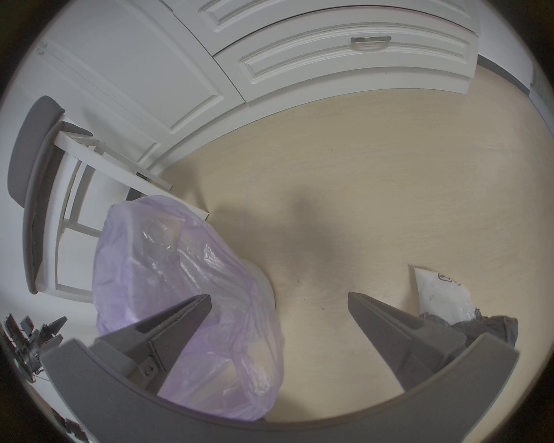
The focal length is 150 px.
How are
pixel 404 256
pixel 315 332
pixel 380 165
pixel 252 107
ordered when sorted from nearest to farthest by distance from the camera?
1. pixel 404 256
2. pixel 315 332
3. pixel 380 165
4. pixel 252 107

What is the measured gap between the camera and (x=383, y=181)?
24.5 centimetres

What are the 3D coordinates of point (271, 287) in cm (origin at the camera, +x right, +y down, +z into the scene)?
(-0.9, 12.9, 28.2)

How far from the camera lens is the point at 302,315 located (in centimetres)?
23.8

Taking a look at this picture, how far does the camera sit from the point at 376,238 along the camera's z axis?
0.225 meters

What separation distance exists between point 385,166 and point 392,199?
0.076 m

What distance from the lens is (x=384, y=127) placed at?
27.2cm

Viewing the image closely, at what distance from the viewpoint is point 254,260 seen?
0.315m

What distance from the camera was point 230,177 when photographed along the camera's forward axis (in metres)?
0.430

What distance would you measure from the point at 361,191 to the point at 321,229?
4.23 inches

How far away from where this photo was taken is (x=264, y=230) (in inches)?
12.82

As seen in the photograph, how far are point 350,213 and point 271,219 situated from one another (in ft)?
0.532

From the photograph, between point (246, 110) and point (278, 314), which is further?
point (246, 110)

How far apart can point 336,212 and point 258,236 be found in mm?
171

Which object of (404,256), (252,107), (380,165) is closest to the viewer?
(404,256)

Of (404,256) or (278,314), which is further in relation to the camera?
(278,314)

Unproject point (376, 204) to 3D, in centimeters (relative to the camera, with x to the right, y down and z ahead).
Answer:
(18.2, -3.2, 24.0)

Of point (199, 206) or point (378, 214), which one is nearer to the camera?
point (378, 214)

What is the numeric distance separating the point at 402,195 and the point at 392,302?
186 millimetres

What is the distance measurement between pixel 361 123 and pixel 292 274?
389mm

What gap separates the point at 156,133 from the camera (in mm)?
478

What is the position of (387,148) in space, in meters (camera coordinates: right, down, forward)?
(0.241, -0.159, 0.257)

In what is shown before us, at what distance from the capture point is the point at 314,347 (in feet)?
0.680
